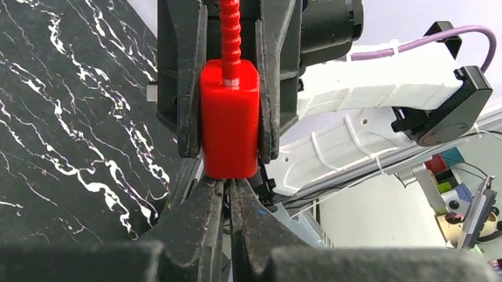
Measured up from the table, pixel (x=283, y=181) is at 16 cm.
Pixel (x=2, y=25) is 0 cm above the table.
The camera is 35 cm above the table.
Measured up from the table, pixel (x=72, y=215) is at 0 cm.
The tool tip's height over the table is 28 cm.
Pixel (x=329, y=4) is 34 cm above the table.
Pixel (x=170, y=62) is 27 cm above the table.
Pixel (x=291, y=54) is 31 cm above the table.
